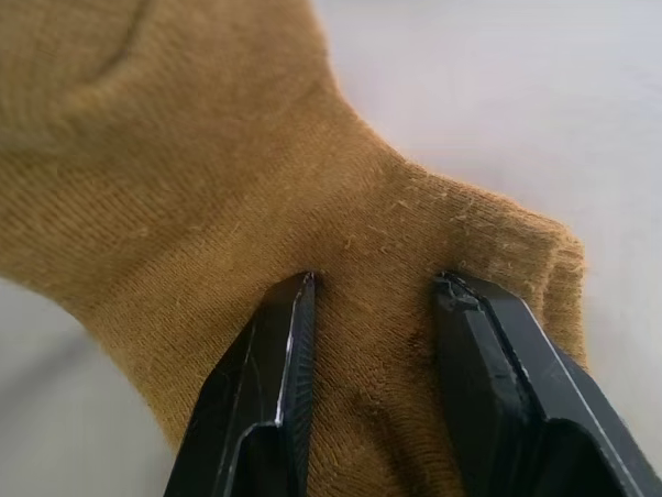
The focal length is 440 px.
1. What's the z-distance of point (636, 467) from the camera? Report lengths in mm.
53 millimetres.
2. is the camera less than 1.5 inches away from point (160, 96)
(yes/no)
No.
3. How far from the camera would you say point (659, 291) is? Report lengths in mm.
105 millimetres.
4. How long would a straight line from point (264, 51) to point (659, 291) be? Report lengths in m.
0.109 metres.
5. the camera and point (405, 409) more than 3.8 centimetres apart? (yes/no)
Yes.
